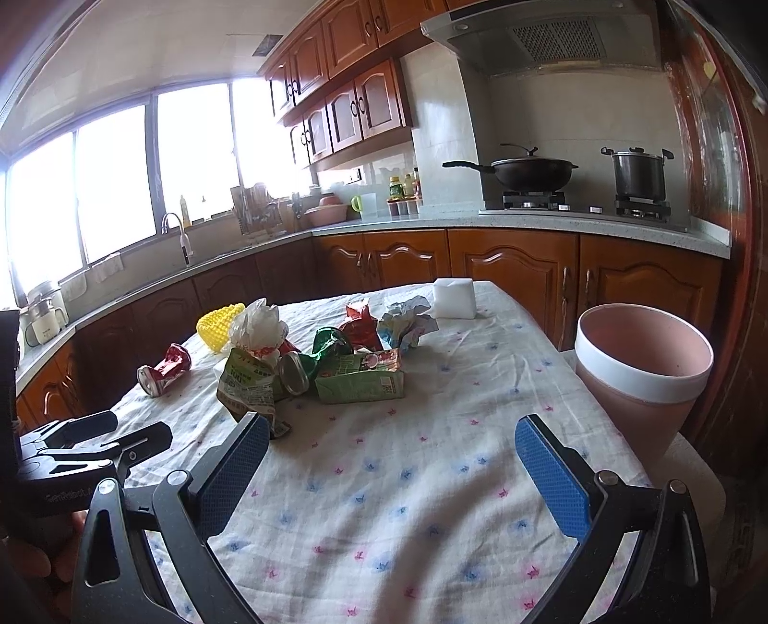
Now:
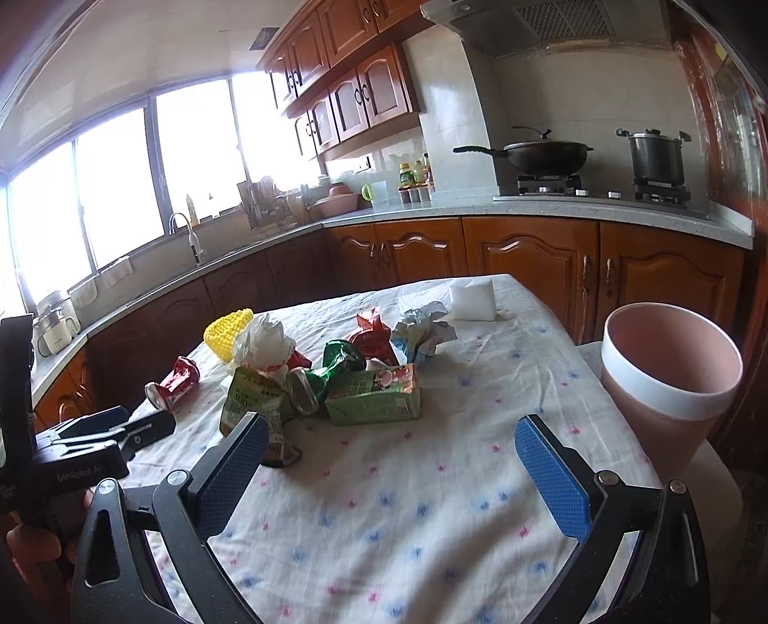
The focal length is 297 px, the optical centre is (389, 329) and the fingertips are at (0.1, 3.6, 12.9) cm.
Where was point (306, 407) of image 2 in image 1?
[297, 387]
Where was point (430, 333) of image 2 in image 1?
[413, 325]
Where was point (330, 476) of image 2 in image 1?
[318, 447]
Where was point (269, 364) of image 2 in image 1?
[263, 346]
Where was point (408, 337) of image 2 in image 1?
[393, 327]
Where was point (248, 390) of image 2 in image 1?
[242, 369]
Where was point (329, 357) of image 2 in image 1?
[319, 344]
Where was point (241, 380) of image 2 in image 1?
[236, 359]
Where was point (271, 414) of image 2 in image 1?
[265, 390]
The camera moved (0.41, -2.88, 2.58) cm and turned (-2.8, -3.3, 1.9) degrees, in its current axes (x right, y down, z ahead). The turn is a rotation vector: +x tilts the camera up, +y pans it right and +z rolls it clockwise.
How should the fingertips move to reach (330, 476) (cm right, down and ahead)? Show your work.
Match in image 1: (318, 447)
Lens distortion: too large to triangulate
Estimated depth ≈ 21.5 cm
Right of the camera ≈ -4.8 cm
Down from the camera ≈ 11.9 cm
From the fingertips = (right, down, depth) - fingertips = (-4.8, 11.9, 21.5) - (0.1, 3.6, 12.9) = (-4.9, 8.3, 8.6) cm
Is that point where the fingertips would close? no
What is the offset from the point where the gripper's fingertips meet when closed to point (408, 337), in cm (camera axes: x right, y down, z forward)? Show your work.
Match in image 1: (393, 327)
Lens distortion: small
Without the rotation = (393, 327) rotated by (2.8, 3.3, -1.9) degrees = (410, 312)
Parallax in y = 312 - 337 = -25 px
Pixels from centre = 312 - 329 = -17 px
Depth = (focal length · move down - pixels from centre · move ahead) / parallax = (297 · (-2.88) - (-17) · 2.58) / (-25) = (-855.36 - (-43.86)) / (-25) = -811.5 / (-25) = 32.5 cm
Right of the camera = (x - centre x) · depth / focal length = (408 - 389) · 32.5 / 297 = 2.1 cm
Down from the camera = (y - centre y) · depth / focal length = (337 - 329) · 32.5 / 297 = 0.9 cm
From the fingertips = (right, down, depth) - fingertips = (2.1, 0.9, 32.5) - (0.1, 3.6, 12.9) = (2.0, -2.7, 19.6) cm
Is that point where the fingertips would close? no
